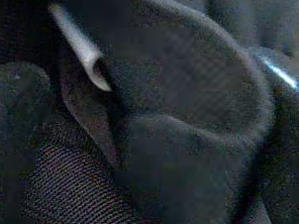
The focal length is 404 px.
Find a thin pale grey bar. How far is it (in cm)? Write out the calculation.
Location: (80, 48)
Opposite edges: (58, 4), (110, 91)
Apparent size = √((110 − 58)² + (91 − 4)²) = 101 px
Physical size ≈ 2.6 cm
Distance from the camera = focal length × physical size / apparent size = 404 × 2.6 / 101 = 10.4 cm
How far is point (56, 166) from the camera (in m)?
0.106
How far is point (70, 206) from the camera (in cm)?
9.9
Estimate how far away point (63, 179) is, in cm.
10.4
